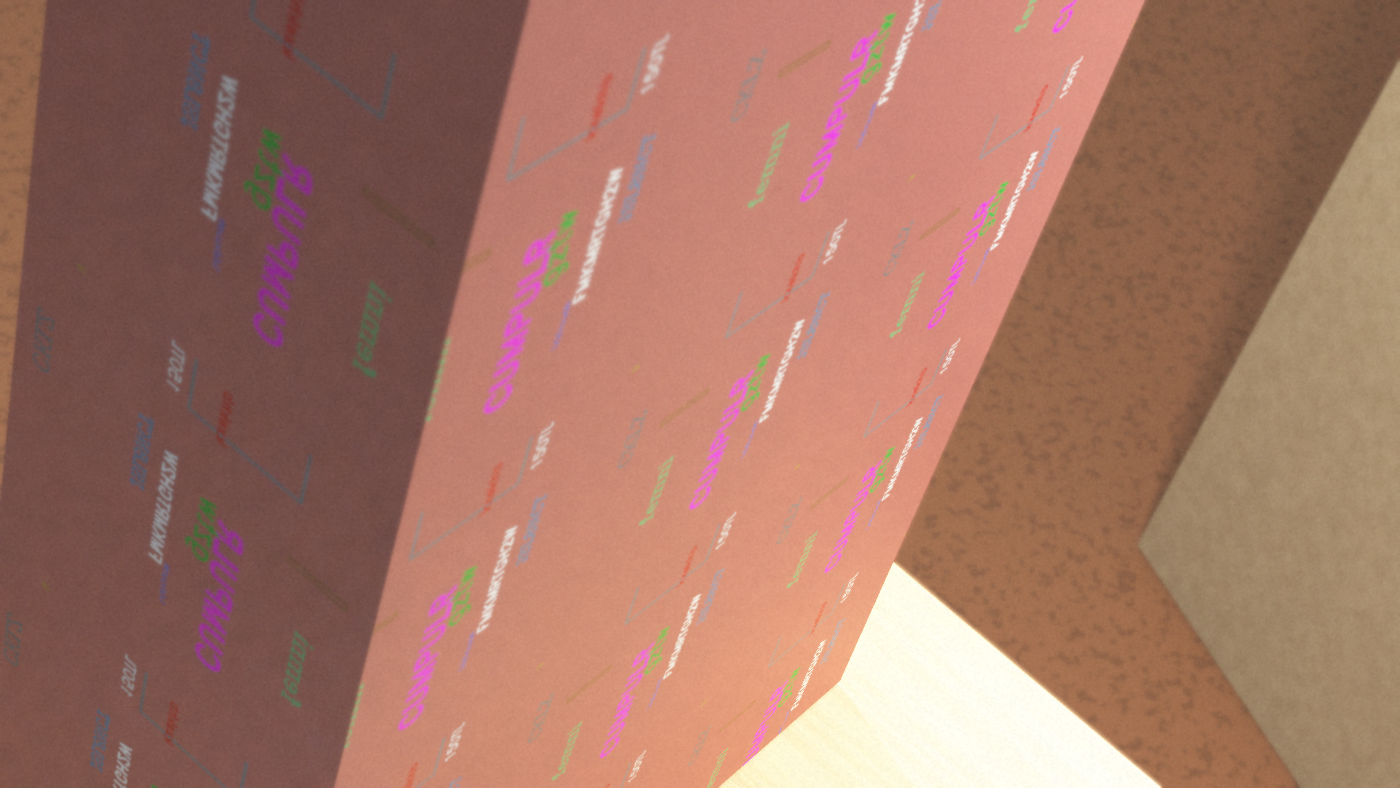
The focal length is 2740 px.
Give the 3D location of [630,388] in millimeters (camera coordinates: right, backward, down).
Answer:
(-8, -325, -1)

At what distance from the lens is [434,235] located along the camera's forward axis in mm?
269

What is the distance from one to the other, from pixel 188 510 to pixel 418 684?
3.5cm

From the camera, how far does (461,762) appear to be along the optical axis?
0.361m

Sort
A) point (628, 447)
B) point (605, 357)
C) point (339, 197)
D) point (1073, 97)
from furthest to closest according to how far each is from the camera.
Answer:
point (1073, 97)
point (628, 447)
point (605, 357)
point (339, 197)

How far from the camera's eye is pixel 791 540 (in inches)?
16.57

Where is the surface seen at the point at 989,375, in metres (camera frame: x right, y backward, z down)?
(0.289, -2.738, -0.018)

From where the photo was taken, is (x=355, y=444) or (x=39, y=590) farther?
(x=39, y=590)

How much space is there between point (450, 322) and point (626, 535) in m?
0.089

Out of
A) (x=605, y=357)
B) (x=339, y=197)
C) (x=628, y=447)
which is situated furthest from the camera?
(x=628, y=447)

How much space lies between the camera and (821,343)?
373 millimetres

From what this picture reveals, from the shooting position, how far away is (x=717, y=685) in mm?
439

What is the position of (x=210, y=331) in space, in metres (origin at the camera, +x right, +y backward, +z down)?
(-0.054, -0.301, -0.007)

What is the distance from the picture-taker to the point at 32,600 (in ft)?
1.167

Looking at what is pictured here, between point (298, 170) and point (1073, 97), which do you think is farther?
point (1073, 97)

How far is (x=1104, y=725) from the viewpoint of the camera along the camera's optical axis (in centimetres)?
245.2

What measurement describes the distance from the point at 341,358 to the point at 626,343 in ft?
0.131

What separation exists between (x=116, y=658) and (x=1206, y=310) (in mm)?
2616

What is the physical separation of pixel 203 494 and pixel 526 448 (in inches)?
1.53

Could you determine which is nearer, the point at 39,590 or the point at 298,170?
the point at 298,170

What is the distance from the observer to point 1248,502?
8.057ft

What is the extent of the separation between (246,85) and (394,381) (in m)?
0.034

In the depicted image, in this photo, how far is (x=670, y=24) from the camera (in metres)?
0.272
